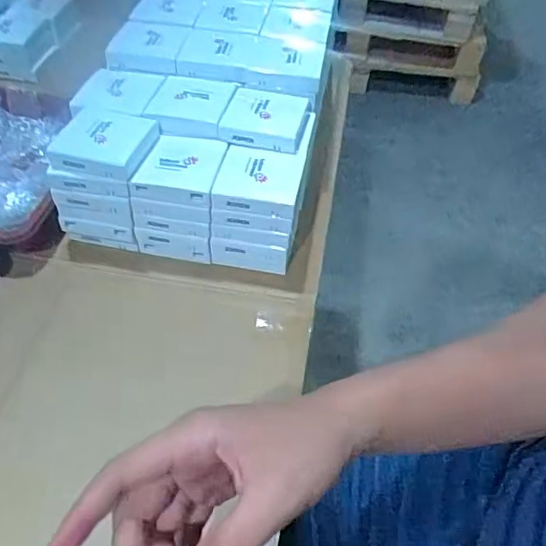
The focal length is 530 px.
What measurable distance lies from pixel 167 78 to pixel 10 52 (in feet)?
1.116

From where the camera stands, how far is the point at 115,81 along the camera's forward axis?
60.0cm

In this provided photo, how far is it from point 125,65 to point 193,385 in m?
0.368

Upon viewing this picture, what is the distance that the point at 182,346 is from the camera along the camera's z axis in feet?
1.883

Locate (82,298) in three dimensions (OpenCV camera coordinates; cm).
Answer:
(-20.7, 2.8, 58.2)

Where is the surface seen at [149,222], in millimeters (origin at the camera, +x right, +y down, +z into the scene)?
(-132, -54, 572)

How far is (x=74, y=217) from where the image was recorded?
1.899 feet

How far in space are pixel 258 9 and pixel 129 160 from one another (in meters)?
0.307

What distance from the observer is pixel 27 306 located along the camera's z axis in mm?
580

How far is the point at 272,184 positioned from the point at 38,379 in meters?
0.326

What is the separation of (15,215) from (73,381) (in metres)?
0.193

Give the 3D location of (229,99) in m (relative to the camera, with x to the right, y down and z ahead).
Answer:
(-0.049, -0.195, 0.600)

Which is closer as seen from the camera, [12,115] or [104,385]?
[104,385]

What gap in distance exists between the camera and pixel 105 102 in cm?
57.2

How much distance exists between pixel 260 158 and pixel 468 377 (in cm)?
31.9

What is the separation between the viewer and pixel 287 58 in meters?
0.623

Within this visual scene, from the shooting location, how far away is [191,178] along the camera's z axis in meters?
0.550

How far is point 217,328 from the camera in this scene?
57.5cm

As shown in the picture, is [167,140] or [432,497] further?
[167,140]

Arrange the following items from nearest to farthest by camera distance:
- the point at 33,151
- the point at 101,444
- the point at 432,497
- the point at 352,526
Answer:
the point at 432,497 < the point at 352,526 < the point at 101,444 < the point at 33,151

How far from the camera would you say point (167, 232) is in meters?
0.578

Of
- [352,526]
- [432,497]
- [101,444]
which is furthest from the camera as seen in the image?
[101,444]
